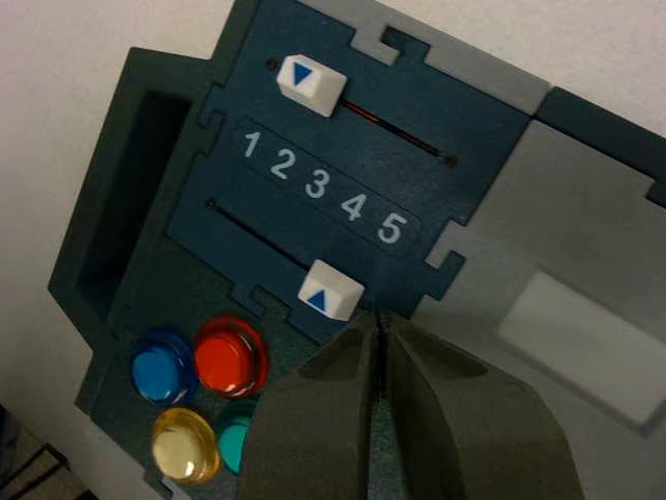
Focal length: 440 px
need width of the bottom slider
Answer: Approx. 1.9 centimeters.
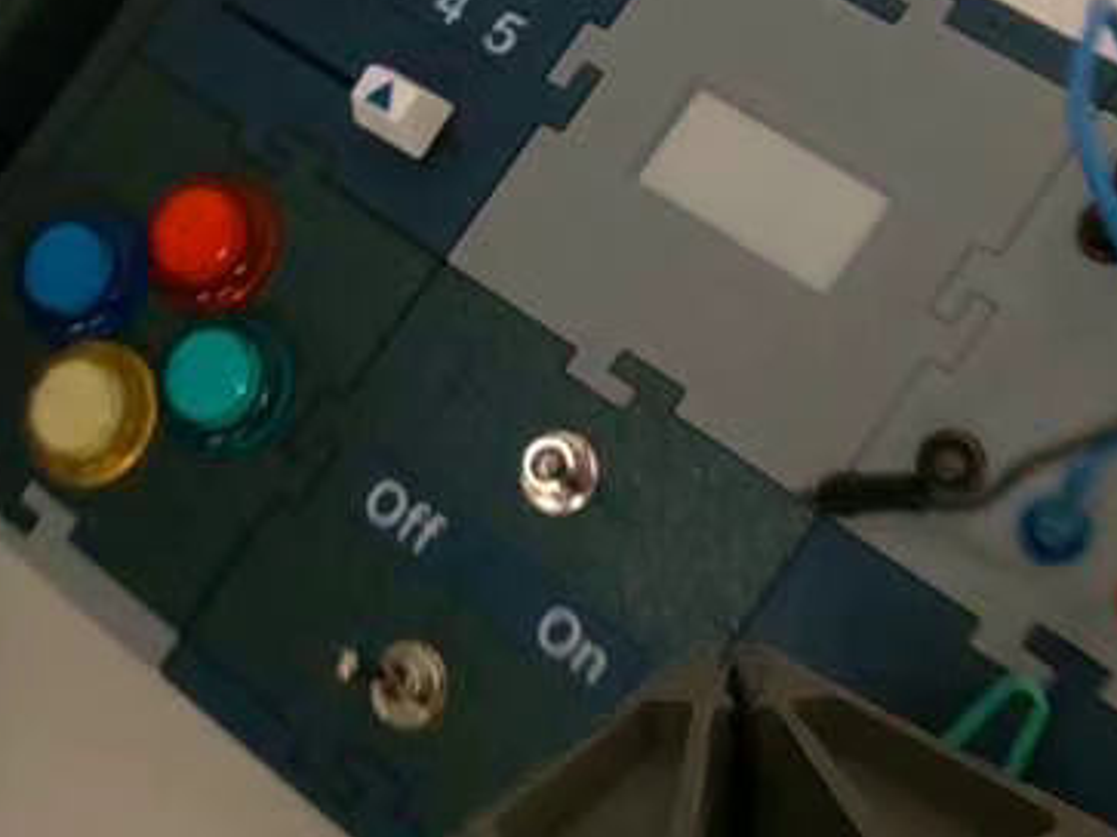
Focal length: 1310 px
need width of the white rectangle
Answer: Approx. 2.4 centimeters.
